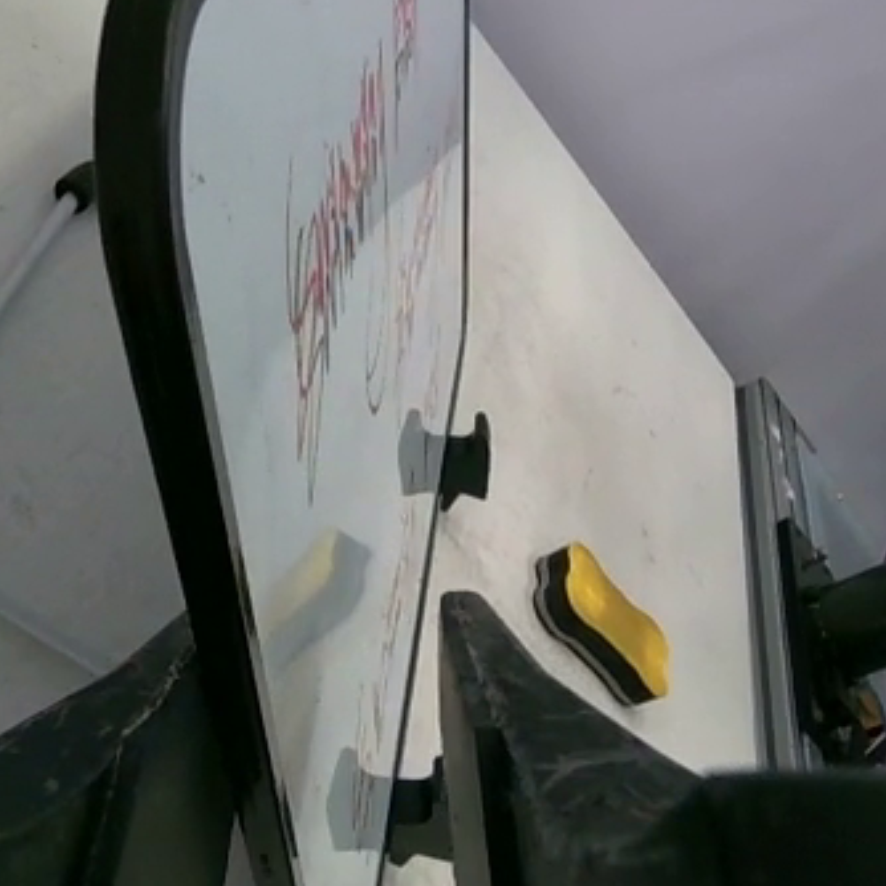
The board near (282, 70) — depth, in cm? 11.5 centimetres
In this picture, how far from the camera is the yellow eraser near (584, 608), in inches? 16.1 inches
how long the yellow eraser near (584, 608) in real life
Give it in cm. 7.8 centimetres
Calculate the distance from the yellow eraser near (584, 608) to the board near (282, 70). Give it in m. 0.323 metres
